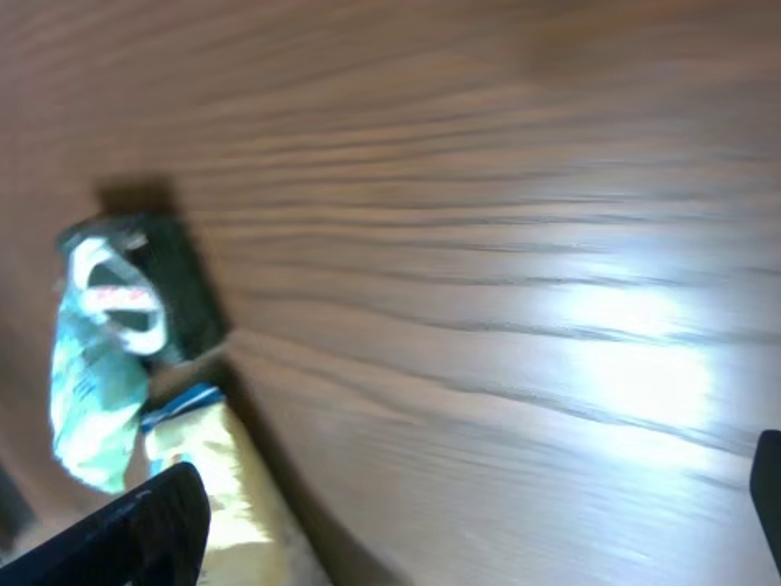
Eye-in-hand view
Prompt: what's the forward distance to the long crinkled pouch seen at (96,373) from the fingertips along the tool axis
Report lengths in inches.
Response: Roughly 6.3 in ahead of the tips.

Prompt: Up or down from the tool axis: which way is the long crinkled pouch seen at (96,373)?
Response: It's down in the gripper's frame.

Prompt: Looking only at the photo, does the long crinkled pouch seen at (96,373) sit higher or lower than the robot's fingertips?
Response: The long crinkled pouch seen at (96,373) is higher in the photo.

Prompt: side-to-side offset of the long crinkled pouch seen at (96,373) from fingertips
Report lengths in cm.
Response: Maybe 18.9 cm to the left.

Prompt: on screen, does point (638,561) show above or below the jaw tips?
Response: Point (638,561) appears below the jaw tips in the frame.

